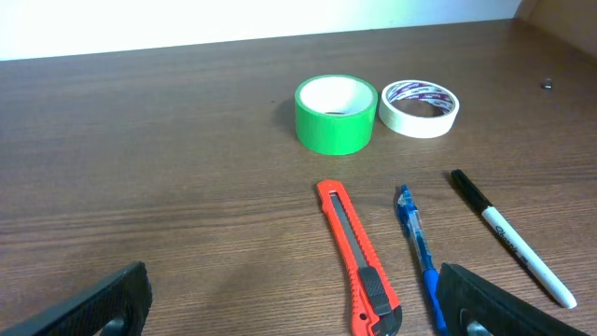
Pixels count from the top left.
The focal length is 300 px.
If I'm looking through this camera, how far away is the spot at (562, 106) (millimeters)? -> Its depth is about 389 millimeters.
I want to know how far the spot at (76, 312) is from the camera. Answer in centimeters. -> Close to 6.4 centimeters.
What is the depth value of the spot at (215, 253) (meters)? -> Maybe 0.251 meters.
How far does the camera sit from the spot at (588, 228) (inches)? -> 10.2 inches from the camera.
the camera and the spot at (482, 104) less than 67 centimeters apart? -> yes
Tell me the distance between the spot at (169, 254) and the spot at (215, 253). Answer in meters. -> roughly 0.039 meters
